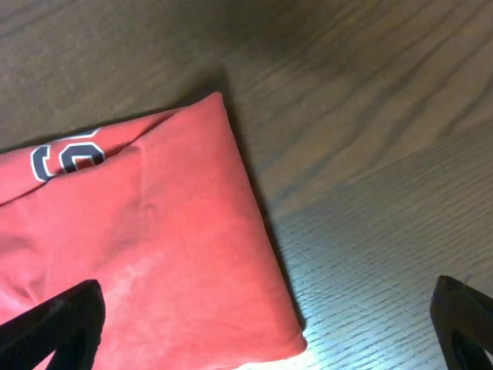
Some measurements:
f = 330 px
do i go right to grab the fabric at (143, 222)? Write 1 for yes and 0 for no.
0
Along the direction of approach, how far does the fabric lie ahead of the tips? (Unit: centimetres) Digits only.
9.8
